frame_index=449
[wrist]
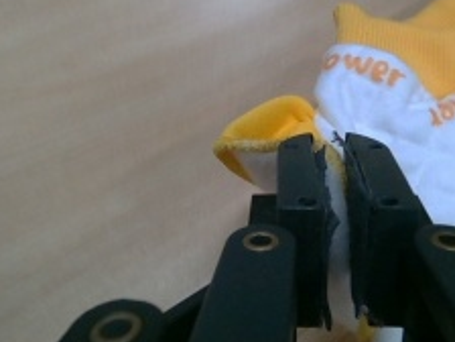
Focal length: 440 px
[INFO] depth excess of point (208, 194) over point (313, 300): 8.0cm
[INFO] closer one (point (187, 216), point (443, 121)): Point (443, 121)
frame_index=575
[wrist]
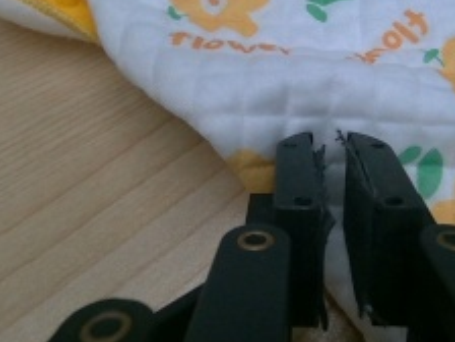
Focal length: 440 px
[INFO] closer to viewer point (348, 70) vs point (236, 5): Point (348, 70)
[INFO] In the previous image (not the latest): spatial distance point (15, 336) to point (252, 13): 15.3cm
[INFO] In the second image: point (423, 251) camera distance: 6.4cm
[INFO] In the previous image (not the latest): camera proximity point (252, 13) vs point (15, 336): Point (15, 336)
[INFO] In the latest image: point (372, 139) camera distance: 8.6cm
